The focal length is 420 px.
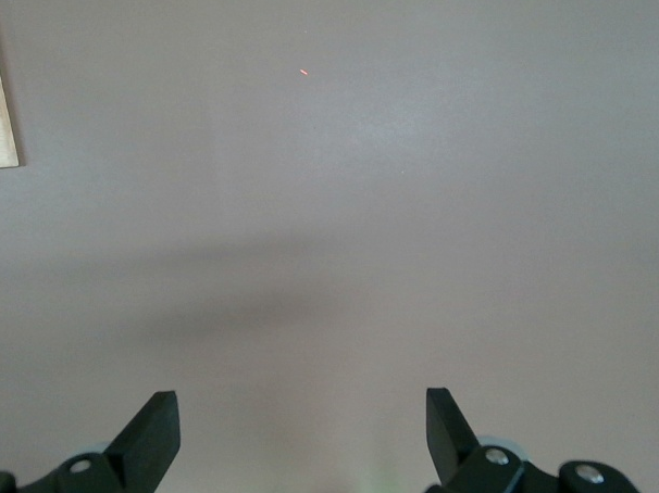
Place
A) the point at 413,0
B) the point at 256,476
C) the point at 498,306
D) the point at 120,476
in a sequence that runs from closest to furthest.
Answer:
1. the point at 120,476
2. the point at 413,0
3. the point at 498,306
4. the point at 256,476

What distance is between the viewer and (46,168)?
0.593 meters

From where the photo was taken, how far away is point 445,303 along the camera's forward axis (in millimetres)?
636

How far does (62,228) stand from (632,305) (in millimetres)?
863

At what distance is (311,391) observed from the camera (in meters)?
0.658

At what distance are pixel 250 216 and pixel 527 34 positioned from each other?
46.1 centimetres

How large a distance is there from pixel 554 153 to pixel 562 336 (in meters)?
0.280

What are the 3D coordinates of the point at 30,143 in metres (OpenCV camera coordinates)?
(-0.420, -0.145, 0.587)

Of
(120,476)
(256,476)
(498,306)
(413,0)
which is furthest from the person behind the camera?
(256,476)

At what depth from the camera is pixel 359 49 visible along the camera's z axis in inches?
22.49

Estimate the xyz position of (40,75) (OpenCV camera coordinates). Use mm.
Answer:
(-396, -235, 572)

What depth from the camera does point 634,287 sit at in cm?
63.4

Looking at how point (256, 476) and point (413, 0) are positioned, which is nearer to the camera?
point (413, 0)

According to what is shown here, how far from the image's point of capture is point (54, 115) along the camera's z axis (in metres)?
0.581

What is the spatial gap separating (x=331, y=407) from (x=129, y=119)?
0.521 m

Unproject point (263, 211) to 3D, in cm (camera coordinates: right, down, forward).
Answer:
(-9.5, -5.1, 60.8)

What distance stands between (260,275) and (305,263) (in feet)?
0.225

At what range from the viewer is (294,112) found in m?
0.585

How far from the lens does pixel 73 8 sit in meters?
0.558

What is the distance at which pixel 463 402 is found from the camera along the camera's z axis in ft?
2.179

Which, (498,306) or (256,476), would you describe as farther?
(256,476)

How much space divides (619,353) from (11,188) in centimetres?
94.6

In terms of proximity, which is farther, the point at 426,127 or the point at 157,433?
the point at 426,127
